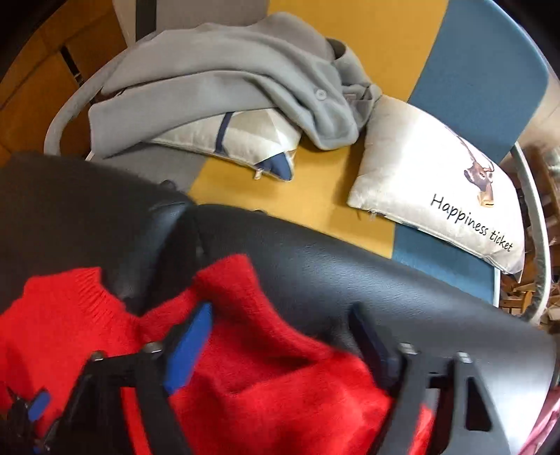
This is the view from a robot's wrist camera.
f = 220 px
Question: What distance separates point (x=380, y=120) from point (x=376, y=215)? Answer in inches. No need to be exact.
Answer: 8 in

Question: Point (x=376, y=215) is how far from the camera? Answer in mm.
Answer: 322 mm

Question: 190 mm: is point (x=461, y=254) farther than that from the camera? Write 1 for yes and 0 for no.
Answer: 1

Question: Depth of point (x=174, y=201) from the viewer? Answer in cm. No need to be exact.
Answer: 16 cm

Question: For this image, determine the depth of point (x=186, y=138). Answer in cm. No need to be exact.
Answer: 31 cm

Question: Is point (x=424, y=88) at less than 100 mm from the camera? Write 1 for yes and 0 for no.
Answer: 0

